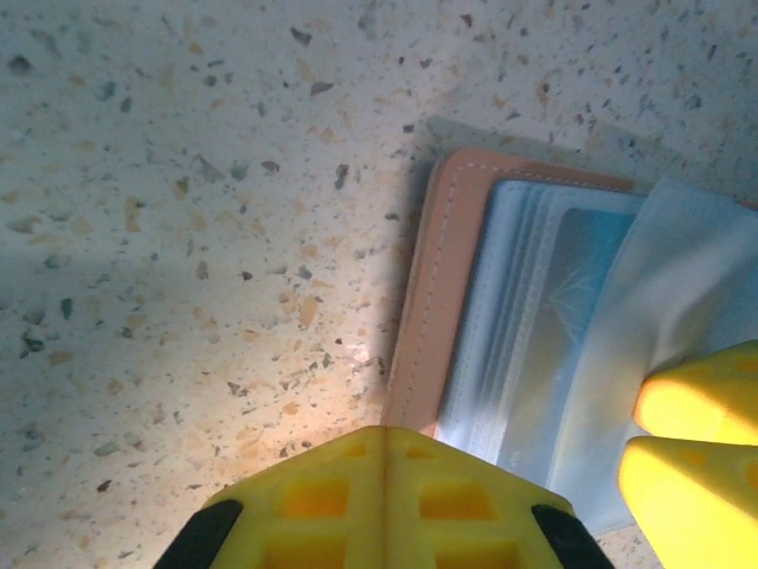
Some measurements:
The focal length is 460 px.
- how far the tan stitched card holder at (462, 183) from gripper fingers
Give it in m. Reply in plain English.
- From the end effector fingertips to the tan stitched card holder it is 0.055 m.
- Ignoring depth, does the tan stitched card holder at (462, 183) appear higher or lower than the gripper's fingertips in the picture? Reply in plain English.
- The tan stitched card holder at (462, 183) is higher in the picture.
